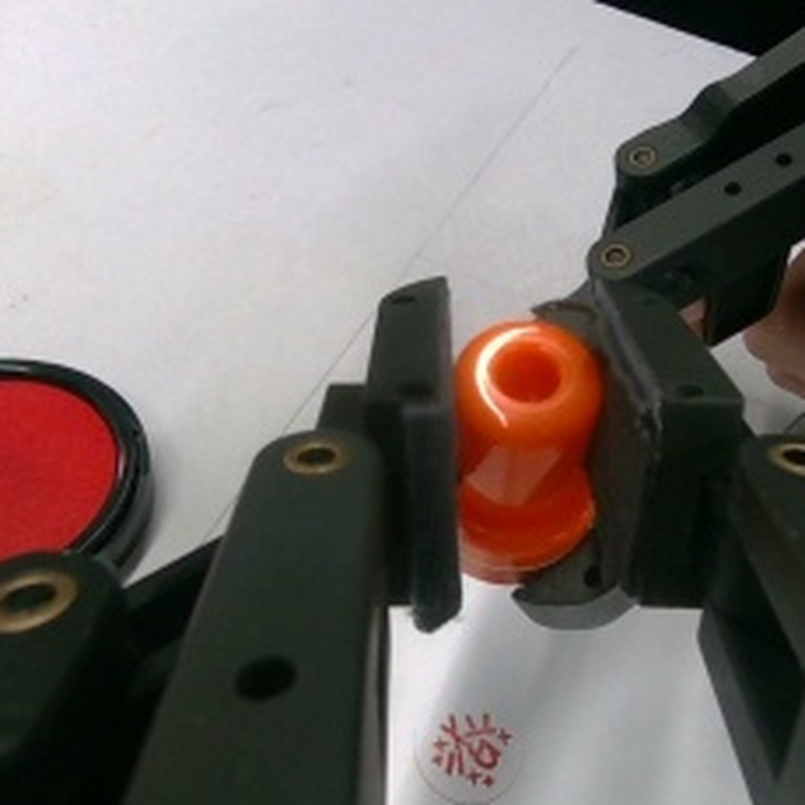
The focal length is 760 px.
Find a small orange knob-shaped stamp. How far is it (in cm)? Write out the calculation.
Position in the image: (530, 390)
Edge pixels: (528, 323), (528, 572)
Span in the image = 572 - 323 = 249 px
Physical span ≈ 3.3 cm
Distance from the camera = focal length × physical span / span in the image = 760 × 3.3 / 249 = 10.1 cm
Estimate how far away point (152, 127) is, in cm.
27.7
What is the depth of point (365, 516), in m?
0.066
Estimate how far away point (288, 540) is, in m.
0.064
